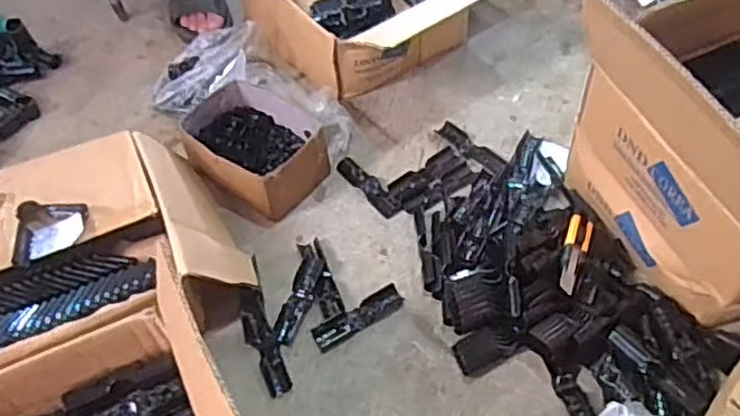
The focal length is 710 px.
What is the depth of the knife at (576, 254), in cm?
94.6
